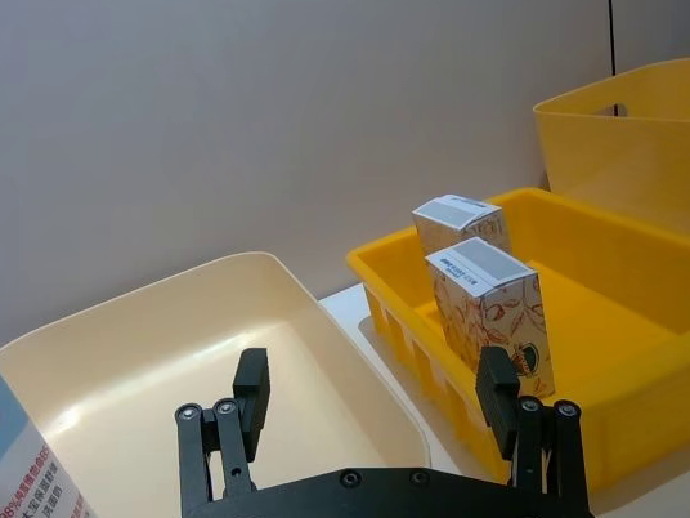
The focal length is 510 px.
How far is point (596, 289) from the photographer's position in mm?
384

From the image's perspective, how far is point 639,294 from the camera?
1.116 feet

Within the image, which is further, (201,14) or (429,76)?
(429,76)

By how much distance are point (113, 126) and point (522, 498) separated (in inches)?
15.81

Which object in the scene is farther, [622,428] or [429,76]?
[429,76]

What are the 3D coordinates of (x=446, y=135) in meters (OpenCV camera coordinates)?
(0.103, -0.124, 0.513)

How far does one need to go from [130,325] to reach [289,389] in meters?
0.16

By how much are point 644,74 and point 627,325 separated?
0.36 meters

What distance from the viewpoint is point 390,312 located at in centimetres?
32.8

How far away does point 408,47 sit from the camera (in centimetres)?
47.2

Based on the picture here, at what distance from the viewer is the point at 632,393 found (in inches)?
8.14

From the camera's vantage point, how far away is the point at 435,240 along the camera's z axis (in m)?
0.36

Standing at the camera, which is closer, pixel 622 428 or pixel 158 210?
pixel 622 428

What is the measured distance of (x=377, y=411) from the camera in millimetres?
282

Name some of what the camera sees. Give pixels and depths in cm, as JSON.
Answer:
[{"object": "tube", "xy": [4, 474], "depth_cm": 20.4}]

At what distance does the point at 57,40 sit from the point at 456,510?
41.7 centimetres

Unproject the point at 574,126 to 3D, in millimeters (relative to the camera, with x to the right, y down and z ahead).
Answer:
(208, -119, 452)

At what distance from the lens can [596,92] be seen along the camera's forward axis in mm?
541
